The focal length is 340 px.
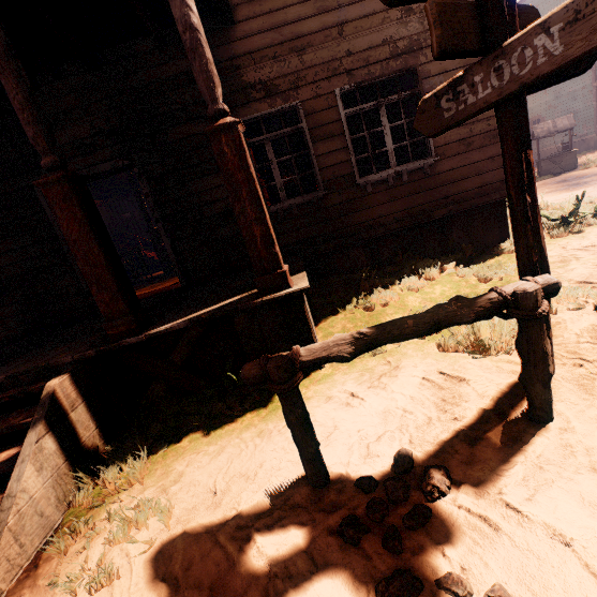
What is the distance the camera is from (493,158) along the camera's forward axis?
19.7 ft

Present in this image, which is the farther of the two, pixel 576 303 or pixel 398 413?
pixel 576 303

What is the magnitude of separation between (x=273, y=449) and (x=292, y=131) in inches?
200

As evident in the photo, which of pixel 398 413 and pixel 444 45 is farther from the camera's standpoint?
pixel 398 413

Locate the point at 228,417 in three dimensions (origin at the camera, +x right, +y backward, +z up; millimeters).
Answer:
(-684, -3382, -1186)

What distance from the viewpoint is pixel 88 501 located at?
2783mm

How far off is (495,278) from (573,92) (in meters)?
28.3

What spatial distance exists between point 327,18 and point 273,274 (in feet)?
15.1

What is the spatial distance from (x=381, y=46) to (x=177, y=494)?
6.66 metres

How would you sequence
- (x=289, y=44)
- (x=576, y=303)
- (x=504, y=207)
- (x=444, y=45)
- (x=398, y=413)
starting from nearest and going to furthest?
(x=444, y=45) < (x=398, y=413) < (x=576, y=303) < (x=289, y=44) < (x=504, y=207)

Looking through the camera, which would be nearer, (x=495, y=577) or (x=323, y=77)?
(x=495, y=577)

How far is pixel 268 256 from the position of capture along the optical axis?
3.55 meters

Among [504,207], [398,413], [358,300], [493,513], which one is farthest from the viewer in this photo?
[504,207]

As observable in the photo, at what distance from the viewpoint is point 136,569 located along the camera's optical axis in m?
1.99

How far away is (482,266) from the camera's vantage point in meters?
5.28

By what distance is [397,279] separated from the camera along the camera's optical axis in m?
5.14

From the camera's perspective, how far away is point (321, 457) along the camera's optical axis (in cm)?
217

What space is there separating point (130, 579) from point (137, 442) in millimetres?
1464

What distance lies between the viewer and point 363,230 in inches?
246

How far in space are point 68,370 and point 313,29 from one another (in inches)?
231

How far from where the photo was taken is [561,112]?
24593 millimetres

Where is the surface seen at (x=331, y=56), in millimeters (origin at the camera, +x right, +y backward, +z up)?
(542, -5611, 3837)

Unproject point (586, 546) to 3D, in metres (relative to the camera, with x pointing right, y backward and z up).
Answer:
(1.24, -1.38, -1.07)
